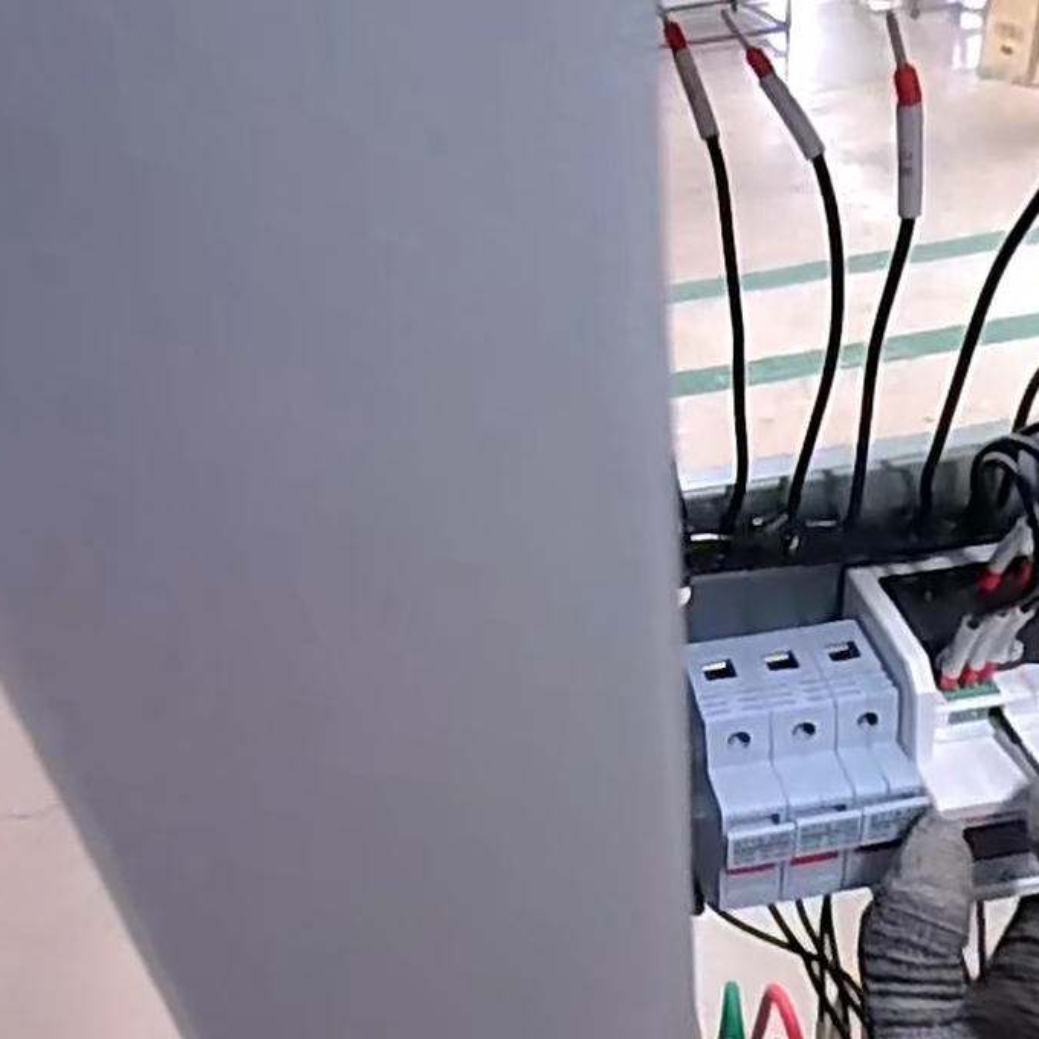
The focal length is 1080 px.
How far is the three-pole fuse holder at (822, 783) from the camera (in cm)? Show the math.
Edge pixels: (808, 625), (808, 899)
True span ≈ 7.6 cm
Apparent span = 899 - 625 = 274 px
Depth = focal length * true span / apparent span = 1080 * 7.6 / 274 = 30.0 cm
